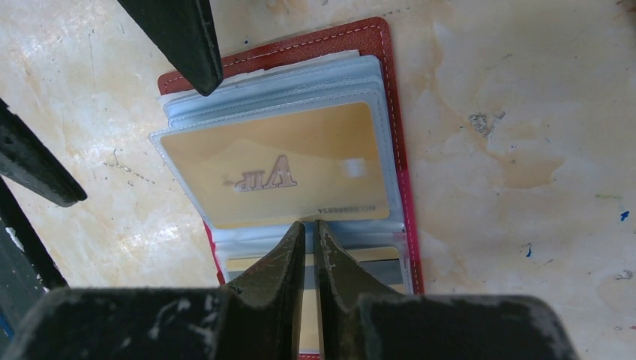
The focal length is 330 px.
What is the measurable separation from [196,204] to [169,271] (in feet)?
0.209

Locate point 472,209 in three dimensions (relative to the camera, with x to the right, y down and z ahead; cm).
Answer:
(6.3, 1.1, 13.3)

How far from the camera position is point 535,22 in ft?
0.352

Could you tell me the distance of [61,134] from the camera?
175 mm

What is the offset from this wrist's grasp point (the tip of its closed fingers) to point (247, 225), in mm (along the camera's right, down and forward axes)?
(-29, 0, 4)

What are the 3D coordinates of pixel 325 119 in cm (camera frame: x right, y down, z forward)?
(0.3, -2.2, 11.2)

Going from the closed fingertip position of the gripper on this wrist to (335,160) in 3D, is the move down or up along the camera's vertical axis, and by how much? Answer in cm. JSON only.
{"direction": "up", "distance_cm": 2.9}

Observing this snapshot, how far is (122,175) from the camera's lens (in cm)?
17.4

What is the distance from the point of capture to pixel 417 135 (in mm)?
129

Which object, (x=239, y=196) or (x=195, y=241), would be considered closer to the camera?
(x=239, y=196)

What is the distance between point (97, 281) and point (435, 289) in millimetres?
206

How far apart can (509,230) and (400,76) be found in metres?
0.077

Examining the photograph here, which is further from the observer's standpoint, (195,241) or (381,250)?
(195,241)

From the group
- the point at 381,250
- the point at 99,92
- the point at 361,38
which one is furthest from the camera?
the point at 99,92

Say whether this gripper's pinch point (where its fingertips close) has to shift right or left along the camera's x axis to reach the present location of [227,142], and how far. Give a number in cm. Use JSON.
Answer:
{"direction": "left", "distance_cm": 3.1}

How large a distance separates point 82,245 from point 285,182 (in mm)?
155

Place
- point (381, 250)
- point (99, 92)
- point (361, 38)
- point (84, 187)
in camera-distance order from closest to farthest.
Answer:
1. point (361, 38)
2. point (381, 250)
3. point (99, 92)
4. point (84, 187)

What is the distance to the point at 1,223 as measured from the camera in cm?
21.1

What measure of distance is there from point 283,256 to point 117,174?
128mm

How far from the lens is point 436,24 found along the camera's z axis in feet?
0.376

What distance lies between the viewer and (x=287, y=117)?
114 millimetres

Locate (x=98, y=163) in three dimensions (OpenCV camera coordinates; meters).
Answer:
(-0.120, -0.010, 0.175)

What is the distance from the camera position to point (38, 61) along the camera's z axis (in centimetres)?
16.3

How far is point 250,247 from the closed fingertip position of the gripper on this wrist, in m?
0.033

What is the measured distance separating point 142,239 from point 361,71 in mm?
154

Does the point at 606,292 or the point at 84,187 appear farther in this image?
the point at 84,187

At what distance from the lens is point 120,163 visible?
0.171 m
